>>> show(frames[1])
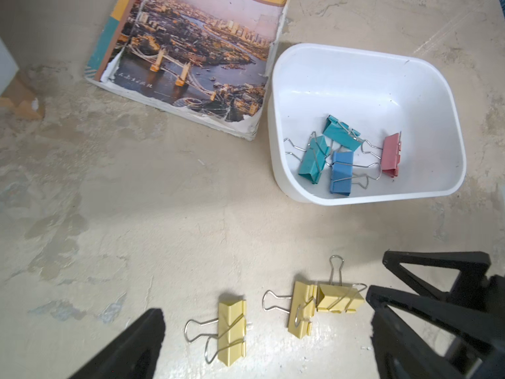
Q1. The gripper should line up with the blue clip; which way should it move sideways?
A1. right

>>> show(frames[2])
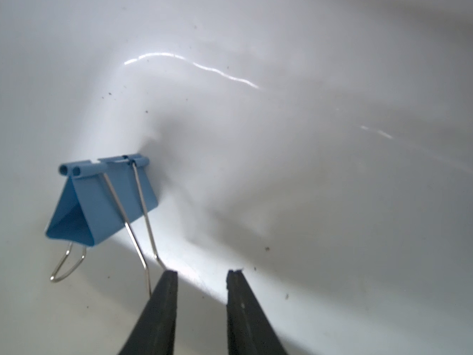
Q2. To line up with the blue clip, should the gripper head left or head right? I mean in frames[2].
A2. left

